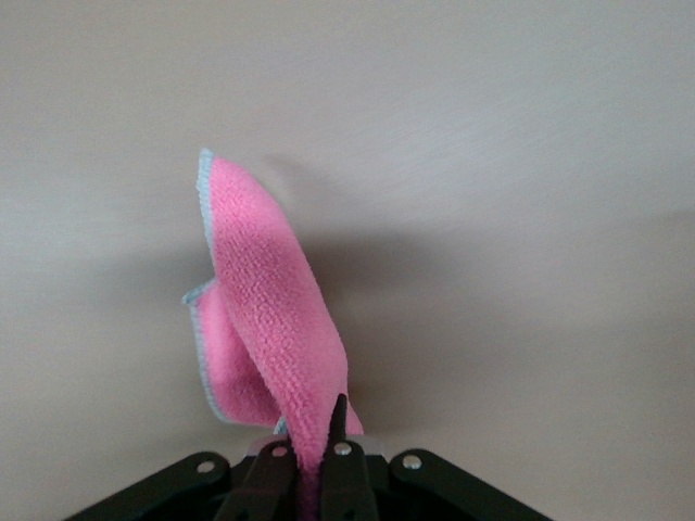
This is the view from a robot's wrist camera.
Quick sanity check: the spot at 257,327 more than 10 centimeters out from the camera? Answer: yep
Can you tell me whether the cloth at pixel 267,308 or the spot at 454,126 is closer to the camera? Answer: cloth at pixel 267,308
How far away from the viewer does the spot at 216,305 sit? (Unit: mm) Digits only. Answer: 207
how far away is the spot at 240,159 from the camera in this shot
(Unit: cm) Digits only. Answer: 21.1
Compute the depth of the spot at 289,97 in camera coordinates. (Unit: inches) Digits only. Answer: 8.1
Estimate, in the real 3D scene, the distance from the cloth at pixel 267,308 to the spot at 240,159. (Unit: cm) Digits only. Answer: 10.2
